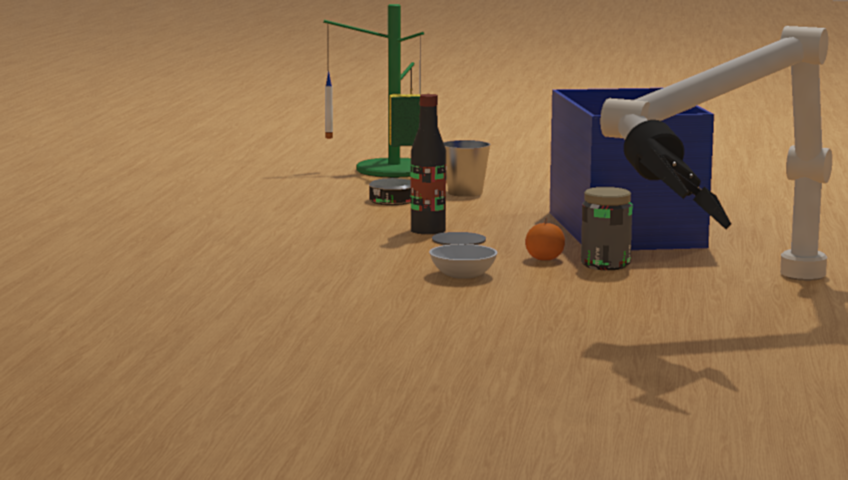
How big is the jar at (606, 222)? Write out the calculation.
Real span ≈ 12.8 cm
Endpoints: (605, 270), (607, 187)
Span in pixels = sqrt((607 - 605)^2 + (270 - 187)^2) = 83 px
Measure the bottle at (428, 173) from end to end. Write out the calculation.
Real span ≈ 23.4 cm
Endpoints: (428, 94), (428, 234)
Span in pixels = 234 - 94 = 140 px
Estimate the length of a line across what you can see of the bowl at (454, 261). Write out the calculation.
Real span ≈ 9.0 cm
Endpoints: (433, 261), (493, 261)
Span in pixels = 493 - 433 = 60 px
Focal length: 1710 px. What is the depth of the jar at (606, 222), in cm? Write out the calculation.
Depth = focal length * real span / span in pixels = 1710 * 12.8 / 83 = 263.7 cm
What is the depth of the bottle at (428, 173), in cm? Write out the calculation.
Depth = focal length * real span / span in pixels = 1710 * 23.4 / 140 = 285.8 cm
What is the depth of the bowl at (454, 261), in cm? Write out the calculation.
Depth = focal length * real span / span in pixels = 1710 * 9.0 / 60 = 256.5 cm
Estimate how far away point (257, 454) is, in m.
1.840
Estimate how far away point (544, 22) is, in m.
6.190
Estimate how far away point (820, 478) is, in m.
1.778
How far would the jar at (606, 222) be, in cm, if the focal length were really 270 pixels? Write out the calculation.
Depth = focal length * real span / span in pixels = 270 * 12.8 / 83 = 41.6 cm
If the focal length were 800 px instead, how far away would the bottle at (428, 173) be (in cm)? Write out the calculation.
Depth = focal length * real span / span in pixels = 800 * 23.4 / 140 = 133.7 cm
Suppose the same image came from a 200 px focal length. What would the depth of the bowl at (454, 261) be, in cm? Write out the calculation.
Depth = focal length * real span / span in pixels = 200 * 9.0 / 60 = 30.0 cm
